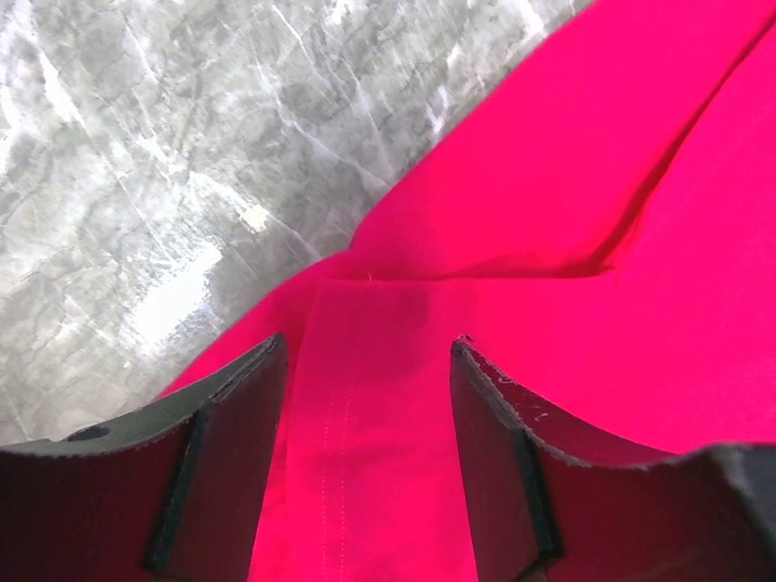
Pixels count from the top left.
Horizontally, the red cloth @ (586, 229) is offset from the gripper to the right.
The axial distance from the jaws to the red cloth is 6.2 cm.
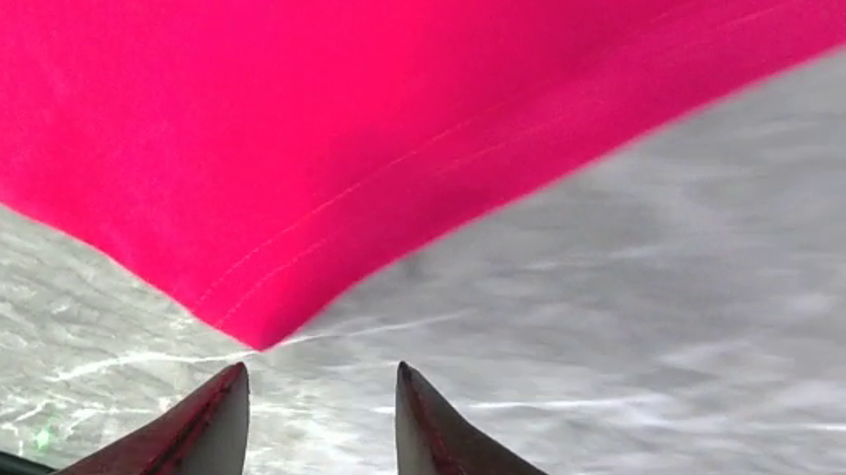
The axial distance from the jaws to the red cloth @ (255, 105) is 1.6 cm.
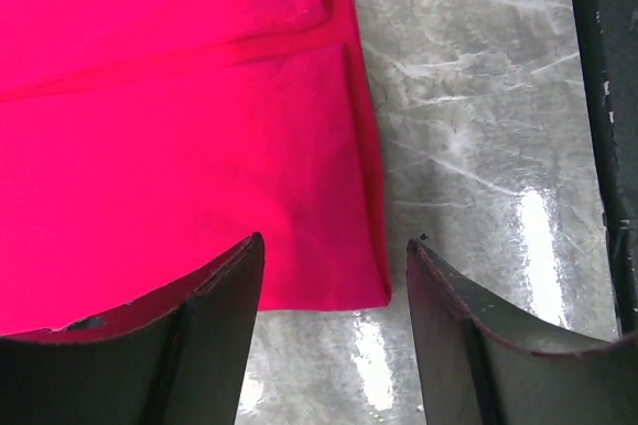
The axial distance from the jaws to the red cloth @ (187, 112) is 6.7 cm.
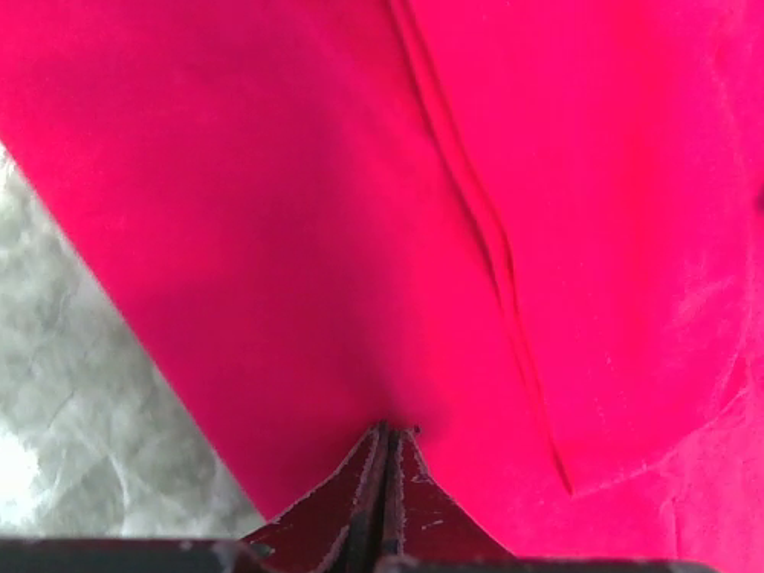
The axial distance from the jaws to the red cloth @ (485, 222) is 3.6 cm.
